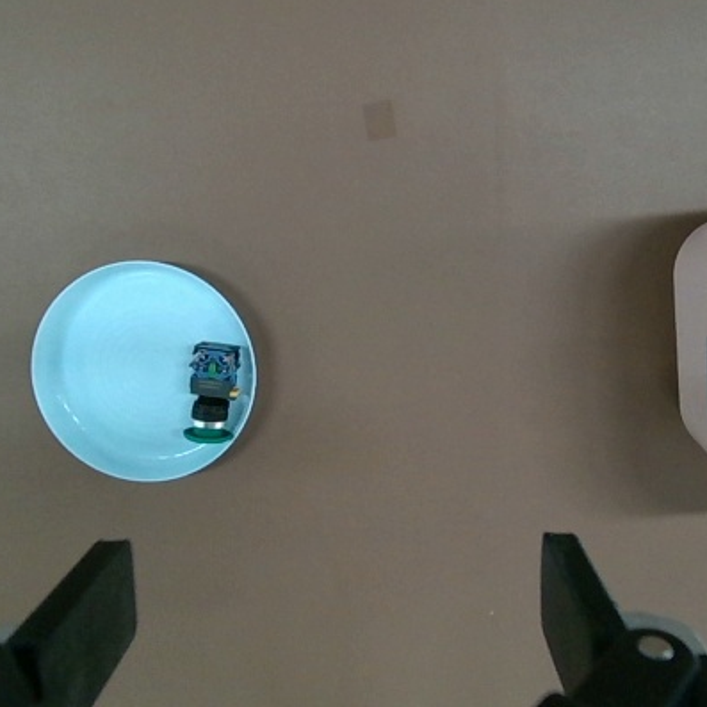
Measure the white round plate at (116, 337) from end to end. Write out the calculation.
Actual size ≈ 18.6 cm
Opposite edges: (32, 371), (255, 371)
Size in pixels = 255 − 32 = 223 px
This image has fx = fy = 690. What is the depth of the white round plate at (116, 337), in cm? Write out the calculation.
Distance from the camera = focal length × actual size / size in pixels = 690 × 18.6 / 223 = 57.6 cm
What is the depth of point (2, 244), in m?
0.572
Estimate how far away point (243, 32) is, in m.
0.551
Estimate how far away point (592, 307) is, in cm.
57.1
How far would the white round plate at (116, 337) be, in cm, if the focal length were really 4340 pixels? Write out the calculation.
Distance from the camera = focal length × actual size / size in pixels = 4340 × 18.6 / 223 = 362.0 cm
